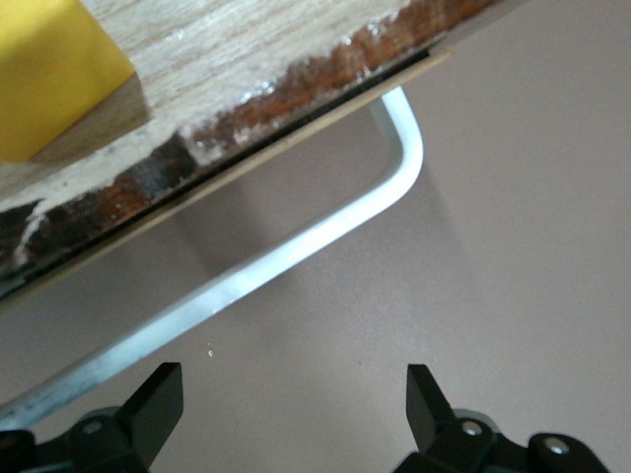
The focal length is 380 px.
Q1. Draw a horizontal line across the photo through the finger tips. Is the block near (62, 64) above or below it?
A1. above

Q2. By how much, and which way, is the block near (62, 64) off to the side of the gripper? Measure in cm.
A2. left 6.3 centimetres

